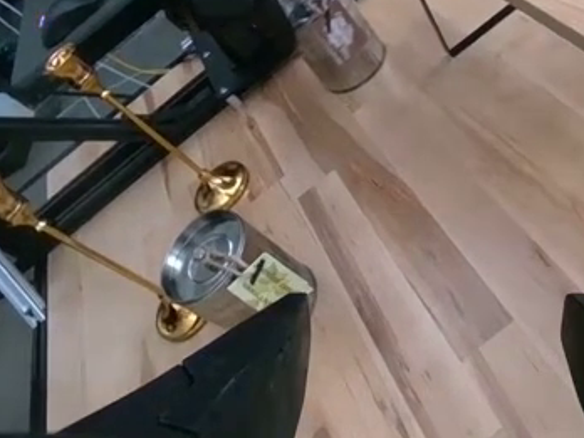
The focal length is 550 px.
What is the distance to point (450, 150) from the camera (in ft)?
1.43

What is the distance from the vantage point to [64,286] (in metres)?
0.69

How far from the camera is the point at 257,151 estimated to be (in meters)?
0.60

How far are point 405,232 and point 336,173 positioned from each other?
111mm

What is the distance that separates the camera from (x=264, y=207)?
54.3 centimetres

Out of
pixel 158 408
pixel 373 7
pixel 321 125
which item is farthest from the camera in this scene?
pixel 373 7

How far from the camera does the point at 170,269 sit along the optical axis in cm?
41.3

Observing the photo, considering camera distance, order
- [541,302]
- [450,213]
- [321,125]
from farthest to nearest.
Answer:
[321,125], [450,213], [541,302]

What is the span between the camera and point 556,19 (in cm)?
24.1

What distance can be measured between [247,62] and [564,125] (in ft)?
1.32

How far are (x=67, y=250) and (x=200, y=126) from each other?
224mm

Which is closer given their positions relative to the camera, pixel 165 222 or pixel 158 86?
pixel 165 222

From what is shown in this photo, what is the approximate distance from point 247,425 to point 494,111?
1.353ft

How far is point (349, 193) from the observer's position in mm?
480

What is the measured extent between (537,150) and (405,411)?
213 mm

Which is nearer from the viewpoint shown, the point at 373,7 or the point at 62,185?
the point at 373,7

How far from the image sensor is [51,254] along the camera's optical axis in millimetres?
748

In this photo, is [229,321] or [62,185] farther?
[62,185]

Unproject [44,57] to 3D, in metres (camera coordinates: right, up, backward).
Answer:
(-0.399, 0.266, -0.985)

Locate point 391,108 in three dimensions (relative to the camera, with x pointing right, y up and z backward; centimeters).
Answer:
(9.6, 10.5, -50.8)

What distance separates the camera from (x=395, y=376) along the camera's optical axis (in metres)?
0.36

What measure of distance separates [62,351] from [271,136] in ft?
1.02

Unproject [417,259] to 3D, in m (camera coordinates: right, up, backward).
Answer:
(0.095, -0.030, -0.400)
